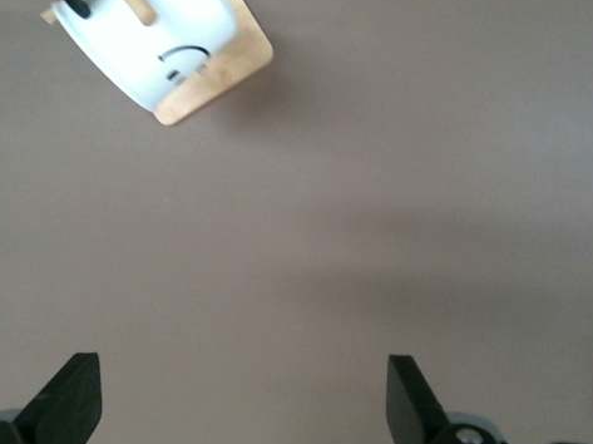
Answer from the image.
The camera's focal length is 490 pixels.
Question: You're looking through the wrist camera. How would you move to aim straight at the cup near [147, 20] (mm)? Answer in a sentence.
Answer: To aim the arm at the cup near [147, 20], jog it 57 mm to the left and 147 mm up.

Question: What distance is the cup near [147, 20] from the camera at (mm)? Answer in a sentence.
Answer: The cup near [147, 20] lies at roughly 255 mm from the camera.

